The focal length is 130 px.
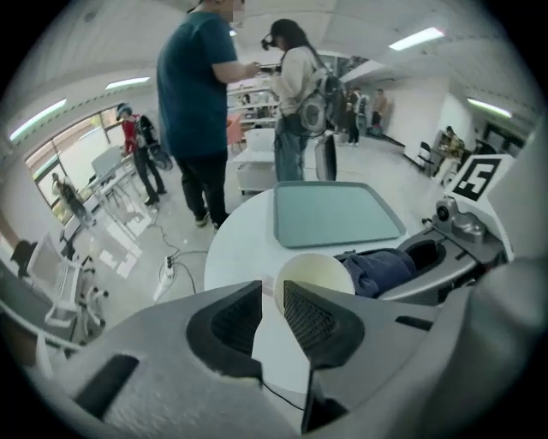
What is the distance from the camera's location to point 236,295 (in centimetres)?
8.1

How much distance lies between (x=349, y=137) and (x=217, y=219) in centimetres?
398.4

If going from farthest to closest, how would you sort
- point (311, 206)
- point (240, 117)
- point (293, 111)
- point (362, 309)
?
1. point (240, 117)
2. point (293, 111)
3. point (311, 206)
4. point (362, 309)

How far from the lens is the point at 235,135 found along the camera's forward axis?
2.220m

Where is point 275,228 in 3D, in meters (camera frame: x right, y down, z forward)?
(0.002, 0.022, 0.276)

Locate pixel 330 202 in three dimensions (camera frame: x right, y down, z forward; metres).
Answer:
(0.161, -0.044, 0.348)

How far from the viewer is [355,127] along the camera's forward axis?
2.733 meters

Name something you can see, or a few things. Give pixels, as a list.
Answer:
- cream mug (312, 273)

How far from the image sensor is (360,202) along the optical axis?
1.130 feet

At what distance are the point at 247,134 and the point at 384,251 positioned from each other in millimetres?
1573

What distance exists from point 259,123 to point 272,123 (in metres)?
0.339

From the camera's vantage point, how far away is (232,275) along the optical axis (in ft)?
0.710

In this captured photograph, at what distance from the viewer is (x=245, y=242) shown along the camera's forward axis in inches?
10.56

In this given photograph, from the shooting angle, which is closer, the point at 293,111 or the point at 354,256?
the point at 354,256

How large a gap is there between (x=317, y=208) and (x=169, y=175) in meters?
3.055

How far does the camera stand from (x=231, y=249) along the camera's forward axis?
0.840ft

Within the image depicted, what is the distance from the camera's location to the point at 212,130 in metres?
0.567
